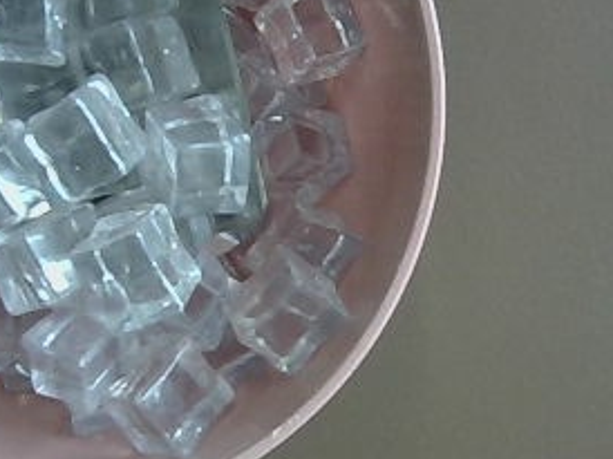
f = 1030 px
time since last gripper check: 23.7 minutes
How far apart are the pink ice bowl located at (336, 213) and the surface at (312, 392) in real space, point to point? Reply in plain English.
Just about 2.5 inches.
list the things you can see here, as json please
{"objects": ["clear ice-like cubes", "pinkish round container", "greenish see-through object among the cubes", "plain grey-brown surface"]}
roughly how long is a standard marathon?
about 42.2 km
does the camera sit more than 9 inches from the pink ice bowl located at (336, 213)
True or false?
true
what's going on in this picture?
a pinkish round container holds a pile of clear, ice-like cubes, with a greenish see-through object among them, on a plain grey-brown surface.
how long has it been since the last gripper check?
it's been 23.7 minutes since the last gripper check.
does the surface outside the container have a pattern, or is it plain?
plain, no obvious pattern
